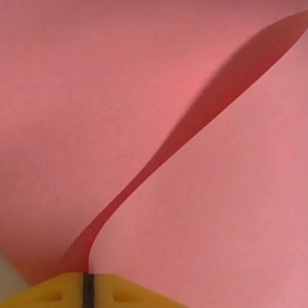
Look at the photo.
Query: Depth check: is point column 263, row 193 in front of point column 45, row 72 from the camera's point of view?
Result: No.
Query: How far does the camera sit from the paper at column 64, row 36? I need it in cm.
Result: 9.5
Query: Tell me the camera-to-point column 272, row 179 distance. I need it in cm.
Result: 11.4
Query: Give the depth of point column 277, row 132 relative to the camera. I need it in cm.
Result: 11.6
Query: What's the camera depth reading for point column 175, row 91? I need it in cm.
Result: 10.4
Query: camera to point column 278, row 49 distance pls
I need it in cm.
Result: 11.8
